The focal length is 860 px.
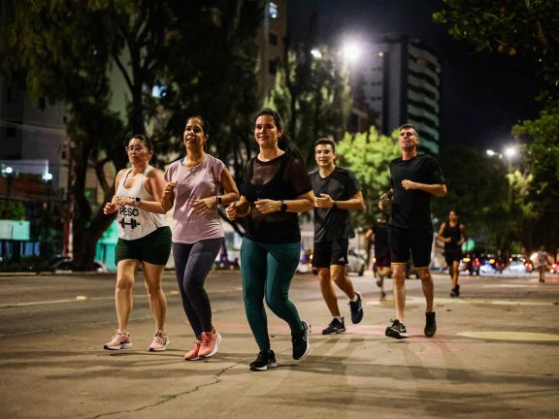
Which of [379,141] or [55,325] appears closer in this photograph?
[55,325]

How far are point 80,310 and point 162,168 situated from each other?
38291 millimetres

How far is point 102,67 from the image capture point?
114 feet

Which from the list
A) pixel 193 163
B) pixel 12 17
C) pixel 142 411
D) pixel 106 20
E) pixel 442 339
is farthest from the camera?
pixel 106 20

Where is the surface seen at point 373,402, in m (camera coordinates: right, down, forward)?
(0.55, 1.13, 5.01)

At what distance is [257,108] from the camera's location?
45.8m

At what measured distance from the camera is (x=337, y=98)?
171 feet

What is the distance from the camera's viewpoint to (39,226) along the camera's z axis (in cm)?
4881

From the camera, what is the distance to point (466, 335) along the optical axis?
8944 millimetres

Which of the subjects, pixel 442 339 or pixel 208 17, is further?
pixel 208 17

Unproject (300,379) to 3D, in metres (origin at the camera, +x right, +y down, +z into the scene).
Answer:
(0.14, 1.16, 5.83)

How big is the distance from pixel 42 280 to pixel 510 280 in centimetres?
2113

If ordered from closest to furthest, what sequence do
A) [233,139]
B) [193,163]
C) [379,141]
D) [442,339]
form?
[193,163]
[442,339]
[233,139]
[379,141]

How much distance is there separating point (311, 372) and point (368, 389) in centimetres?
77

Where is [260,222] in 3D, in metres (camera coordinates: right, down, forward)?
(-0.14, 0.10, 6.41)

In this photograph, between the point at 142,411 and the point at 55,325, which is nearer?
the point at 142,411

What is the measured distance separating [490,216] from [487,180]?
11.1ft

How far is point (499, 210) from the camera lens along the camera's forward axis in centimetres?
6786

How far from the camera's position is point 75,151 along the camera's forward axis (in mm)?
38730

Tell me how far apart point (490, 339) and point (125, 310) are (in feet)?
11.8

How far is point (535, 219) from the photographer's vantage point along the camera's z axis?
7902cm

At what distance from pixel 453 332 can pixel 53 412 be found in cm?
557

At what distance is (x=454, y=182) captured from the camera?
2788 inches
